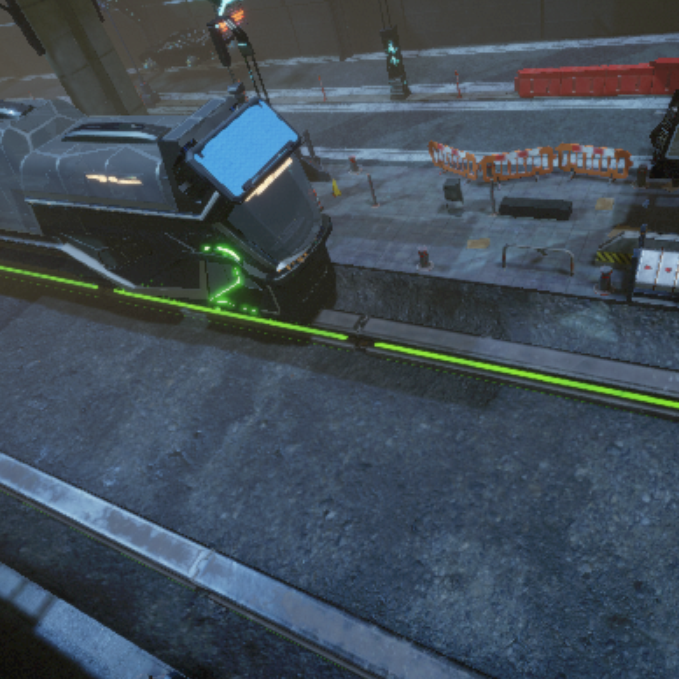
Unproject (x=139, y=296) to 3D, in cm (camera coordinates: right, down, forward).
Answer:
(-643, -133, 1869)

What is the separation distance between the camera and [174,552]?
35.6 ft

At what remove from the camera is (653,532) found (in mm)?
9308

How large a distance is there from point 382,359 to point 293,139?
5.52 m

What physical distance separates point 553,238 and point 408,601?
9336 mm

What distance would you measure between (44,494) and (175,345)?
17.7 feet

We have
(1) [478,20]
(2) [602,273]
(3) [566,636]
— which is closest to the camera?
(3) [566,636]

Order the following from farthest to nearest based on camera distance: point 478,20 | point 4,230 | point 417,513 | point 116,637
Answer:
point 478,20
point 4,230
point 417,513
point 116,637

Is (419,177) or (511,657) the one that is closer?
(511,657)

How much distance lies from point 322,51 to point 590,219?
760 inches

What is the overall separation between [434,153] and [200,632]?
50.4 feet

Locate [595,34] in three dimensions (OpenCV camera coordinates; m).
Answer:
(10.00, -11.78, 21.77)

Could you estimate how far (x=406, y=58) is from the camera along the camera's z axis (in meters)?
25.3

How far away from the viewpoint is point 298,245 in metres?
13.2

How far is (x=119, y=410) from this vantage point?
1533 cm

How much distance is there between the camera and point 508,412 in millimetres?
11913

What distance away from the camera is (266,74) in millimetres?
28471

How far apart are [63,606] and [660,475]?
36.8ft

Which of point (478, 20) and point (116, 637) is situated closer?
point (116, 637)

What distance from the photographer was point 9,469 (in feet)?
45.0

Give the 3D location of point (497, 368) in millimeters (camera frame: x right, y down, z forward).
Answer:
(3640, 686, 12553)

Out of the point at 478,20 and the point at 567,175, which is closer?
the point at 567,175

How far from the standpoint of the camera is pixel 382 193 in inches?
695
